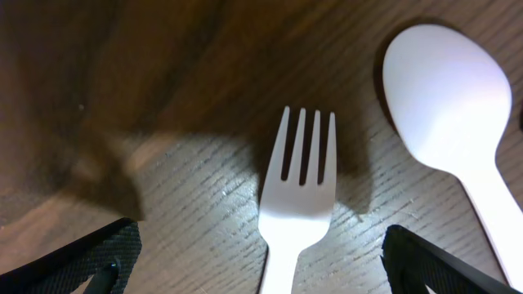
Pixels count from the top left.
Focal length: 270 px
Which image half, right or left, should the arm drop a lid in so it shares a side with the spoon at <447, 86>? Right
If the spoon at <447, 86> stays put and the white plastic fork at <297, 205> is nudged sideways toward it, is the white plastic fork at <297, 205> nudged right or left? Right
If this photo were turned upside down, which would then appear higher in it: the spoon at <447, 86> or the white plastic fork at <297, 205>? The white plastic fork
